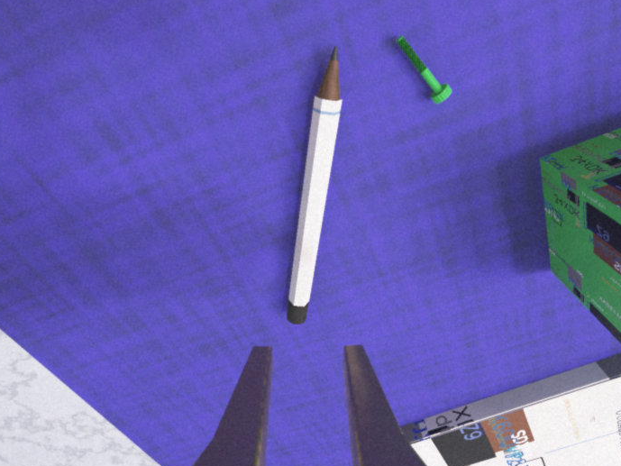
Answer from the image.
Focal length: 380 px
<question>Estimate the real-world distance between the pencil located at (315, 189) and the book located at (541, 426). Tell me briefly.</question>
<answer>~21.7 centimetres</answer>
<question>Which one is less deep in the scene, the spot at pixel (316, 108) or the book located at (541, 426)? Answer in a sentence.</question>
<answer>The closer one is the spot at pixel (316, 108).</answer>
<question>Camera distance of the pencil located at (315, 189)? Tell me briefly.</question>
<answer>Around 15.3 centimetres.</answer>
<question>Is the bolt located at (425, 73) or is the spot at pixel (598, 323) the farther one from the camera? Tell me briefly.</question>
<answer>the spot at pixel (598, 323)</answer>
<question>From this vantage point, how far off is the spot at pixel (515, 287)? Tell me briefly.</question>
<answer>Estimated at 19.6 centimetres.</answer>
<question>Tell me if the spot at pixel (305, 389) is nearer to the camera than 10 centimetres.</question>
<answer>no</answer>
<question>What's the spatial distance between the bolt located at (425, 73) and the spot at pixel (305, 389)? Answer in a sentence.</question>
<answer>My estimate is 18.4 centimetres.</answer>
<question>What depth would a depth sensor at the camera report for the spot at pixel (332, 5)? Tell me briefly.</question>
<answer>Roughly 12.9 centimetres from the viewpoint.</answer>
